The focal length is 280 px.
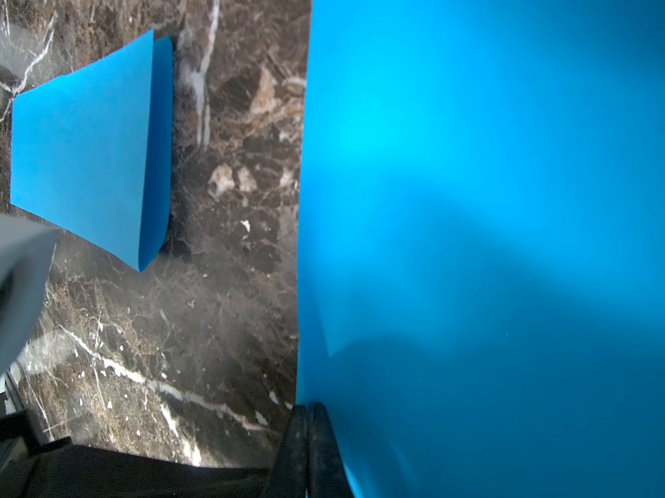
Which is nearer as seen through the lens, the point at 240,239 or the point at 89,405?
the point at 240,239

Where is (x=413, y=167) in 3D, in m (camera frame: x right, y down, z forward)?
(0.020, -0.020, 0.076)

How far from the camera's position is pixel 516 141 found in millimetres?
65

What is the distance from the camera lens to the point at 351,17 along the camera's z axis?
81mm

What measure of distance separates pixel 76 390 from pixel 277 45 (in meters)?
0.313

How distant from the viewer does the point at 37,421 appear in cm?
31.2

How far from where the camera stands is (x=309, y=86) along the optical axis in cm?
8.9

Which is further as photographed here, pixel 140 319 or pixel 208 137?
pixel 140 319

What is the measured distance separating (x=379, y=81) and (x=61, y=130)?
24.0cm

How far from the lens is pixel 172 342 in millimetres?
141

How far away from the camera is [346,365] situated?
9.0 cm

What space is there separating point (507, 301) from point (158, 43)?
0.159 metres

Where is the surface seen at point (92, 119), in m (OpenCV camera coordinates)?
(-0.145, -0.073, 0.156)

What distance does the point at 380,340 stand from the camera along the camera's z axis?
84mm

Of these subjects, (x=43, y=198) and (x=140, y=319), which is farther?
(x=43, y=198)

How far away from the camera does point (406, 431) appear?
0.082 m

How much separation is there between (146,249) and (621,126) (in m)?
0.161

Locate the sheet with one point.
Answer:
(514,216)
